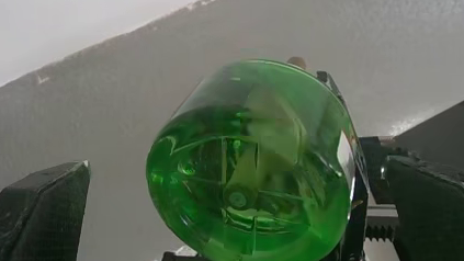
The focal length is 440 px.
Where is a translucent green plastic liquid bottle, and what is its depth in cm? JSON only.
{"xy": [250, 163], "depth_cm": 8.7}
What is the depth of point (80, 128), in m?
0.65
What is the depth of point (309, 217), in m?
0.09
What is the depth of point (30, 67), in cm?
58.5
